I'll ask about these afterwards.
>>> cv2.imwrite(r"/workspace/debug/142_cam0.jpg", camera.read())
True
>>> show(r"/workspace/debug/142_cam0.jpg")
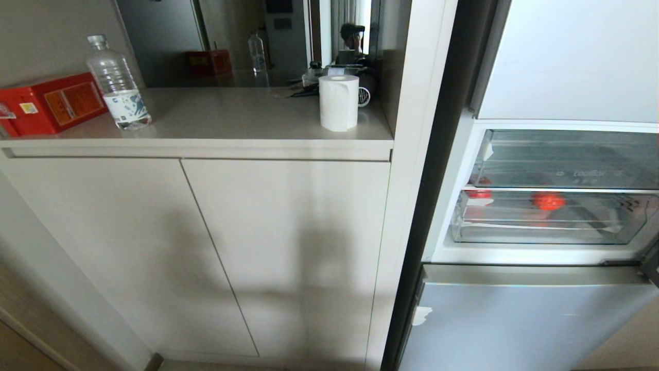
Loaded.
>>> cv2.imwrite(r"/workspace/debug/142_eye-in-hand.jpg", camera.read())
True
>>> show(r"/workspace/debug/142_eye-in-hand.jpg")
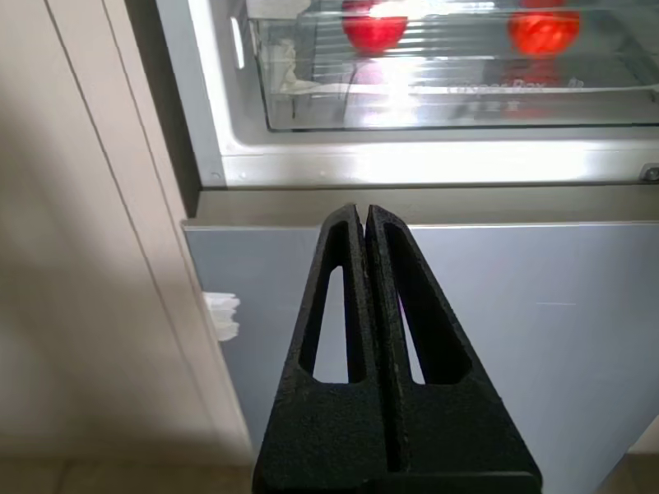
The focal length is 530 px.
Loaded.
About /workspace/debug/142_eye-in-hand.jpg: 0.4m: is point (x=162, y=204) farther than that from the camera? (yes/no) Yes.
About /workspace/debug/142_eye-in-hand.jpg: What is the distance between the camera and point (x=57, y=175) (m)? I'd say 0.595m.
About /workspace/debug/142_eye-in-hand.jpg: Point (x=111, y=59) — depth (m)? Close to 0.501m.
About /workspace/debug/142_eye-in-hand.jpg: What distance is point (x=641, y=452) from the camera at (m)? Looks like 1.085m.
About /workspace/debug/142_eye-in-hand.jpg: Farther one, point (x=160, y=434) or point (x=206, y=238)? That's point (x=160, y=434).
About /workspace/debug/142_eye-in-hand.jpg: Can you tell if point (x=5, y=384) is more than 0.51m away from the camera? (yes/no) Yes.
